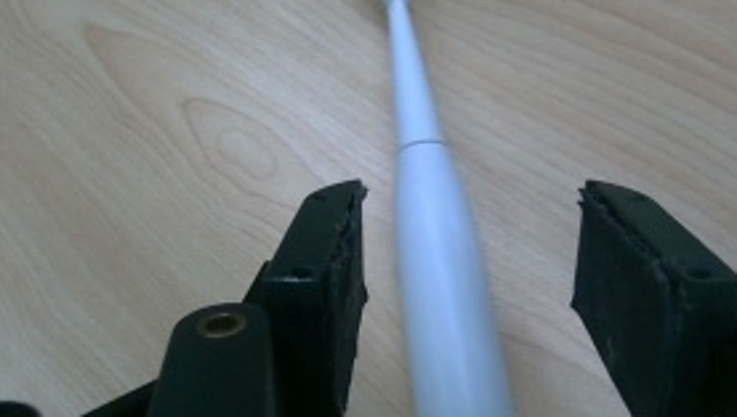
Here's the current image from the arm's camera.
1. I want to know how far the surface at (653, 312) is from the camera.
7.2 cm
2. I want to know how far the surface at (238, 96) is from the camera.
20.7 cm
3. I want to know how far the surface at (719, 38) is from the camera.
18.3 cm
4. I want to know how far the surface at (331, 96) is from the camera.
20.0 cm
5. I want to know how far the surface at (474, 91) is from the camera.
19.2 cm
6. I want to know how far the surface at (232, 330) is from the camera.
7.0 cm
